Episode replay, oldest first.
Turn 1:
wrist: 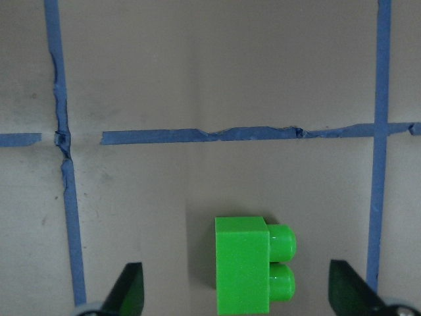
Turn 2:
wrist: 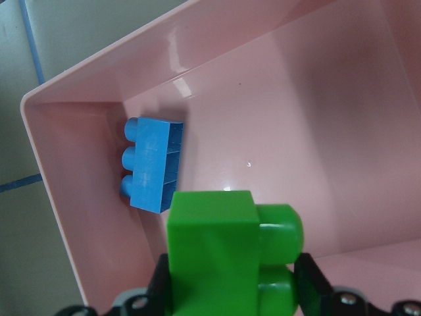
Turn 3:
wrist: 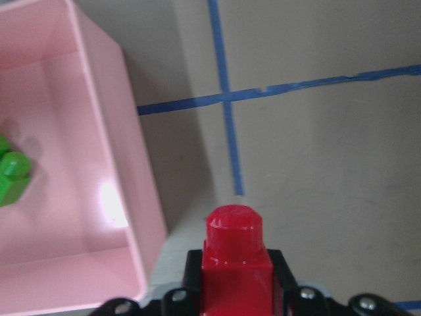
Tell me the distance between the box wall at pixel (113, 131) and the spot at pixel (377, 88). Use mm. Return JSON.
{"estimate_mm": 249}

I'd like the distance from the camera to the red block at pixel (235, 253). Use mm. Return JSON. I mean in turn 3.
{"estimate_mm": 134}

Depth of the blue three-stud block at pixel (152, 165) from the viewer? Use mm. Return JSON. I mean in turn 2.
{"estimate_mm": 309}

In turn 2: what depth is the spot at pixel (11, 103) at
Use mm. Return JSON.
{"estimate_mm": 421}

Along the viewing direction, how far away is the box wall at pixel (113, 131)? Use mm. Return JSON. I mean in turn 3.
{"estimate_mm": 248}

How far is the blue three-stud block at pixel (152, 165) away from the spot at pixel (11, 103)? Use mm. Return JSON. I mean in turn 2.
{"estimate_mm": 259}

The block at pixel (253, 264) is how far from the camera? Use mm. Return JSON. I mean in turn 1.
{"estimate_mm": 214}

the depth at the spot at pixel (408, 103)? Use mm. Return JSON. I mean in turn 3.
{"estimate_mm": 293}

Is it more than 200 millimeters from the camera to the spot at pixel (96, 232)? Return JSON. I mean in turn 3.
{"estimate": true}

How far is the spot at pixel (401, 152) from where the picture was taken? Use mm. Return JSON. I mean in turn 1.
{"estimate_mm": 234}

